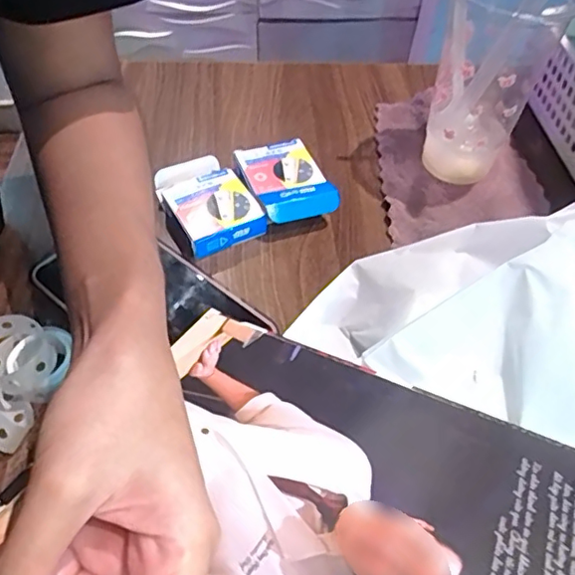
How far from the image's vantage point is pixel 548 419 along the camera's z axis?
299 millimetres

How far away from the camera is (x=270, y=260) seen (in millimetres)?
410

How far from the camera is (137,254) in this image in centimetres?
25.5

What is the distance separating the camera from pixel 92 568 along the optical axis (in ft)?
0.672

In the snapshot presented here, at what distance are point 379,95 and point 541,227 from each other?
0.256 meters

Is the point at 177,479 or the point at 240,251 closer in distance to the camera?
the point at 177,479

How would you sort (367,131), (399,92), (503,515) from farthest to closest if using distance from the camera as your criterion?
(399,92) → (367,131) → (503,515)

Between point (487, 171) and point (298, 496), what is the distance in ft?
1.059

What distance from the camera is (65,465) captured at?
7.23 inches

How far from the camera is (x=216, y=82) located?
555 millimetres

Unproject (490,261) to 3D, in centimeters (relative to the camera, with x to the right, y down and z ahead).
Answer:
(13.3, -1.7, 36.5)

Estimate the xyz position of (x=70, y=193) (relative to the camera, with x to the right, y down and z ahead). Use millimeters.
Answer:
(-111, -48, 289)

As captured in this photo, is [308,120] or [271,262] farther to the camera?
[308,120]

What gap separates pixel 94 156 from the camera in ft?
0.982

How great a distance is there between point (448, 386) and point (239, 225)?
7.14 inches

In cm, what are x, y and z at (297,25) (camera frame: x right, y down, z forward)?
(3.0, -74.6, 157.7)

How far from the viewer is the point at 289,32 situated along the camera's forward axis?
1587mm

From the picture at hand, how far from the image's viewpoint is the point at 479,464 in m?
0.280

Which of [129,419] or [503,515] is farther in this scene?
[503,515]

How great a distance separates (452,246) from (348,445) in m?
0.171

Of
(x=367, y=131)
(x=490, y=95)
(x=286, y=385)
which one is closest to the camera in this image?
(x=286, y=385)

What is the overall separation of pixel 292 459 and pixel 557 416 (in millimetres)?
145

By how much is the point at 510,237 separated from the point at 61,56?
0.288m
